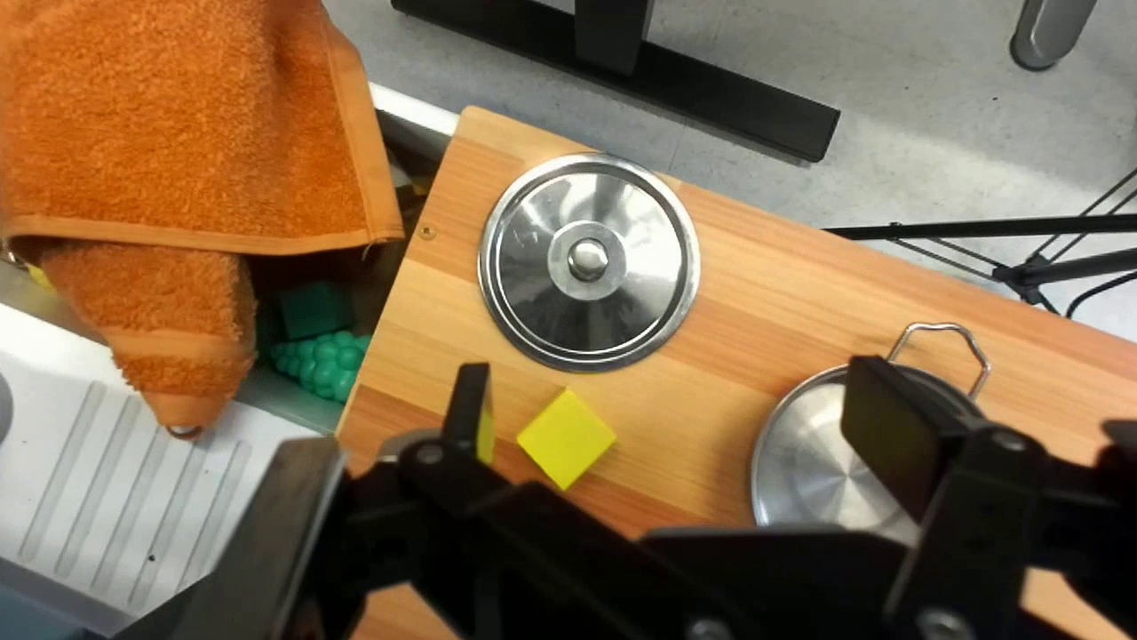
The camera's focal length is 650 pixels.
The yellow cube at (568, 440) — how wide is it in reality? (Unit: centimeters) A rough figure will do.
My estimate is 3 centimeters.
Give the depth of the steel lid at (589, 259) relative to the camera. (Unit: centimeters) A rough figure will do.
About 31 centimeters from the camera.
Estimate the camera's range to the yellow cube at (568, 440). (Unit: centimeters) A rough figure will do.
I'd say 29 centimeters.
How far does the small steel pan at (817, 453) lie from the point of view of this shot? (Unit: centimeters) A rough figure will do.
That's 31 centimeters.
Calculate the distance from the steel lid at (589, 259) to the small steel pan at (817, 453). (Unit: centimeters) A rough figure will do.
Roughly 14 centimeters in a straight line.
